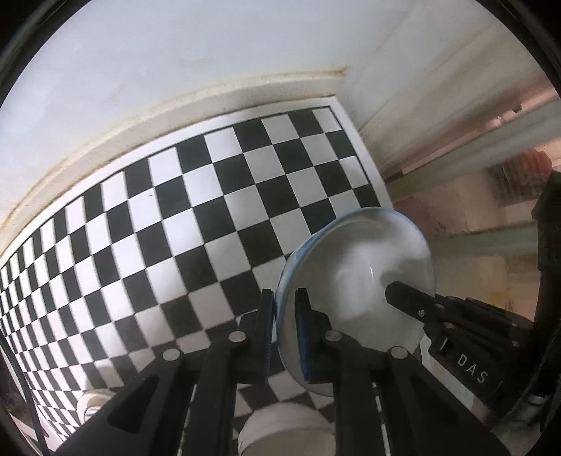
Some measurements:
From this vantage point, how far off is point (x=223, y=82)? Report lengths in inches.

Looks like 8.1 in.

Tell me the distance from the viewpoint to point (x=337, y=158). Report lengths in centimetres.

27.4 cm.

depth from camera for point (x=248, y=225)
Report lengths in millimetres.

I'd say 243 mm.

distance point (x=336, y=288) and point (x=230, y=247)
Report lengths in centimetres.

About 13.3 cm, straight-line.

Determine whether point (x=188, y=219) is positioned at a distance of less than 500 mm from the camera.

yes

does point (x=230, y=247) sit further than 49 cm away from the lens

no

